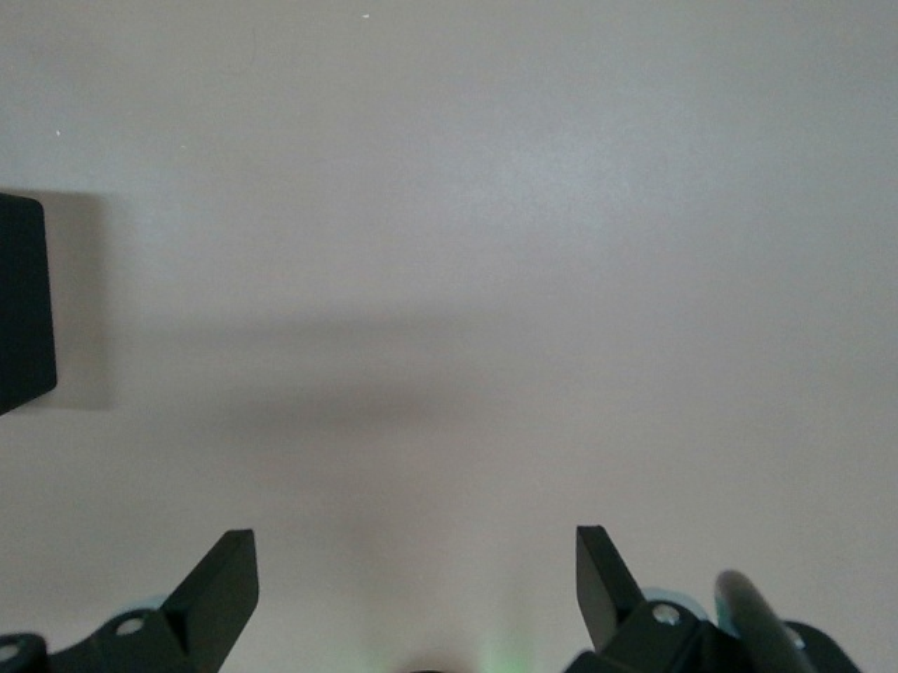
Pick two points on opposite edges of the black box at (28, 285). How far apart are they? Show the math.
True size ≈ 21.6 cm
Endpoints: (28, 199), (28, 400)
Size in pixels = 400 − 199 = 201 px
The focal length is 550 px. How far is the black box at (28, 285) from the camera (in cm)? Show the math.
Depth = focal length × true size / size in pixels = 550 × 21.6 / 201 = 59.1 cm
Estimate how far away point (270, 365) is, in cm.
63.2
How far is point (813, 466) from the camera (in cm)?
63.1
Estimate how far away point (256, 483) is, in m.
0.66
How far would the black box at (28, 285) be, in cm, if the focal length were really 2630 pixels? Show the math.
Depth = focal length × true size / size in pixels = 2630 × 21.6 / 201 = 282.6 cm
